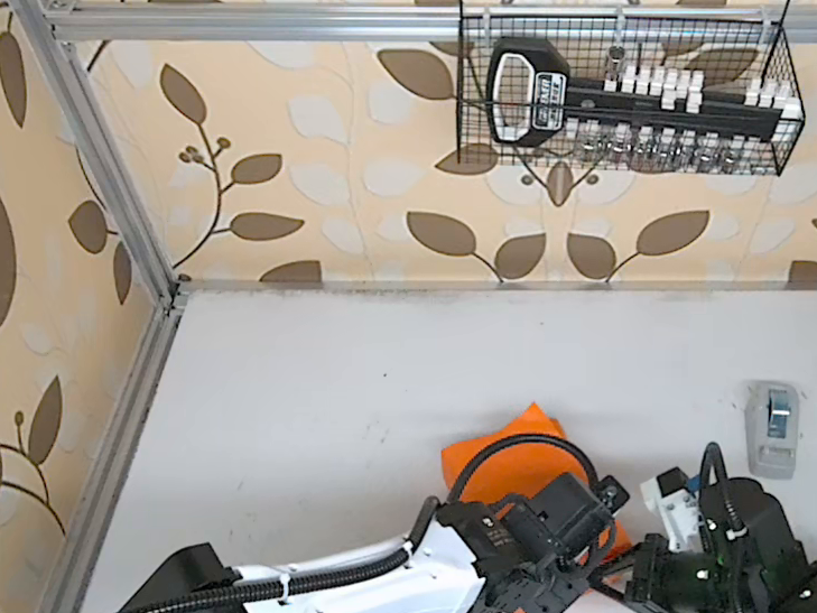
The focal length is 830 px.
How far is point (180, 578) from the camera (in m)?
0.472
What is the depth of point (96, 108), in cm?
103.6
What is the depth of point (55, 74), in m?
0.969
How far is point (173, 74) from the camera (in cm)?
100.5
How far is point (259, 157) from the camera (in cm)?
108.8
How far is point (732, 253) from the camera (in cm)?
121.1
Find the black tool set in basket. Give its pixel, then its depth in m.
(530, 99), 0.861 m
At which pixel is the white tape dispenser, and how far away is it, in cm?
(772, 407), 102.3 cm
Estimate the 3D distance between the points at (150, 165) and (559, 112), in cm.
58.7
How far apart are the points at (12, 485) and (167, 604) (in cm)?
61.3
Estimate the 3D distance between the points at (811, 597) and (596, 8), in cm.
66.5
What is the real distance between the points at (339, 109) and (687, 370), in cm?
57.5
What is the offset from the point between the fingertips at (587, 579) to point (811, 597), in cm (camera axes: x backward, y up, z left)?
19.0, 3.4, -16.1
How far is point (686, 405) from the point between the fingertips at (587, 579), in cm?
32.8
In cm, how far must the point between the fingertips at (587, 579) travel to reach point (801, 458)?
34.6
